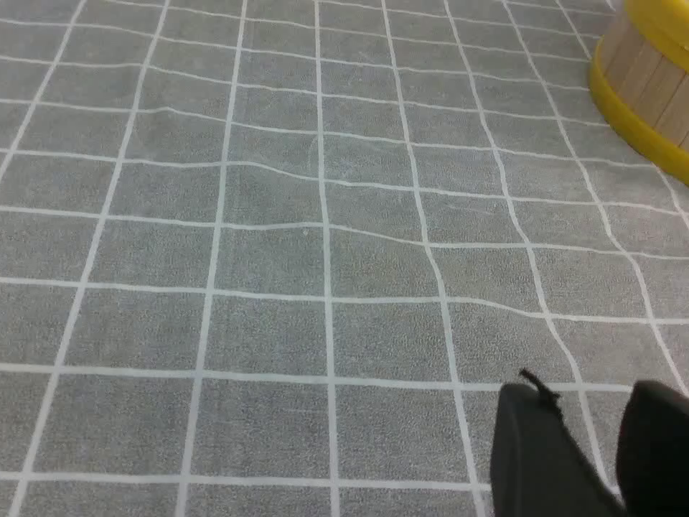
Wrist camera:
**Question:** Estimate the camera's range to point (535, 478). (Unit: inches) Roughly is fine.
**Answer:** Close to 3 in.

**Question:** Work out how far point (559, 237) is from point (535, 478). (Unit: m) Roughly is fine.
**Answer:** Roughly 0.24 m in a straight line.

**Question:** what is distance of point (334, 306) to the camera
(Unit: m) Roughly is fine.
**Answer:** I'd estimate 0.26 m.

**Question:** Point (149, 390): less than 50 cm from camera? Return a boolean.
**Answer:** True

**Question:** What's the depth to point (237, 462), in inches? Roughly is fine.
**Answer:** Roughly 8 in.

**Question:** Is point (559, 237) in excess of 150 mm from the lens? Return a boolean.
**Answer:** True

